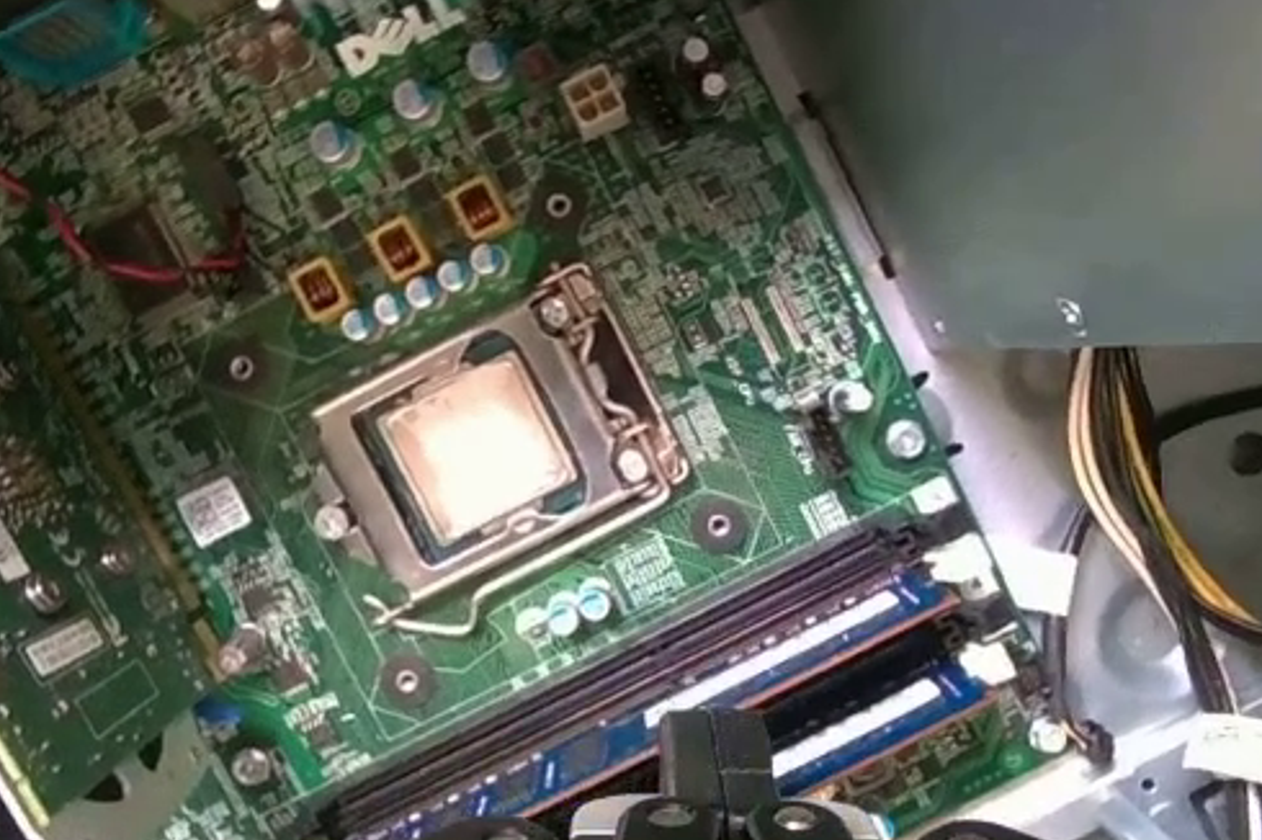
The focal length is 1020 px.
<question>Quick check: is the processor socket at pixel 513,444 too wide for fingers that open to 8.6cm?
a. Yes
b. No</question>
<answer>b</answer>
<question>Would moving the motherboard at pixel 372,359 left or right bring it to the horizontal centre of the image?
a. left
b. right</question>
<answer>b</answer>
